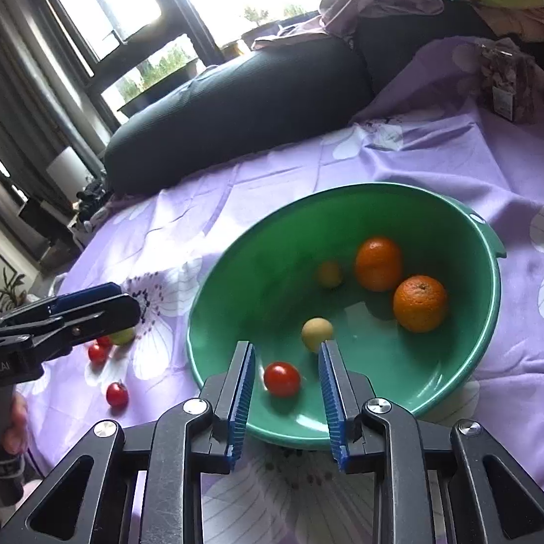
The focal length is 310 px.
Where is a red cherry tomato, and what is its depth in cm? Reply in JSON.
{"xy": [280, 376], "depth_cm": 21.1}
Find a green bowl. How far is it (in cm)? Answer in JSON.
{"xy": [259, 296], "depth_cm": 27.2}
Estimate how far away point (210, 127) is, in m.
0.612
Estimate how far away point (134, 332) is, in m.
0.359
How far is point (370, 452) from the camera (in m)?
0.065
